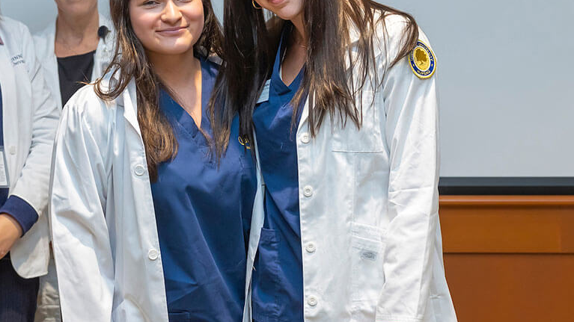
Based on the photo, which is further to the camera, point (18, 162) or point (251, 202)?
point (18, 162)

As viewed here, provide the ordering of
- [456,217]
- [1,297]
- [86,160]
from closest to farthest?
1. [86,160]
2. [1,297]
3. [456,217]

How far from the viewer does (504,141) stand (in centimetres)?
262

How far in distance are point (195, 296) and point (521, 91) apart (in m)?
1.57

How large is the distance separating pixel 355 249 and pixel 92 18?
4.11 ft

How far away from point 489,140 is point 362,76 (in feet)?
4.06

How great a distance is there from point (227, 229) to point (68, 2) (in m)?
1.05

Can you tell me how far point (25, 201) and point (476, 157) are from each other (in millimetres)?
1545

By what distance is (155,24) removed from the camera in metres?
1.51

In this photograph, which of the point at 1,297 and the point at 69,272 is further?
the point at 1,297

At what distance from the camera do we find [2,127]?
1959mm

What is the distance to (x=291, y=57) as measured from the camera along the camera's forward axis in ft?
5.41

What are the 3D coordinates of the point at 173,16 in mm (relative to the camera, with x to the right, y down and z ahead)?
(-240, -306, 1514)

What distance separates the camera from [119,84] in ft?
5.01

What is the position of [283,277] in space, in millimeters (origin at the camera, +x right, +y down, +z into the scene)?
(-9, 247, 1545)

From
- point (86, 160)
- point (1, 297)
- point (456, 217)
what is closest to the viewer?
point (86, 160)

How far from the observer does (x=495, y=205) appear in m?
2.42

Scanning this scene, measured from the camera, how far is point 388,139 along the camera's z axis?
5.02 feet

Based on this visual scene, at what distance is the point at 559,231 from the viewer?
2.43 metres

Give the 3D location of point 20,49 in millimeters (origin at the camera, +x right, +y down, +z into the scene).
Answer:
(-780, -327, 2070)

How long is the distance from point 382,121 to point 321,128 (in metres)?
0.13

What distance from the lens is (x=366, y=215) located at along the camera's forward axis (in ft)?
4.97

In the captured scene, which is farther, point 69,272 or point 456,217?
point 456,217
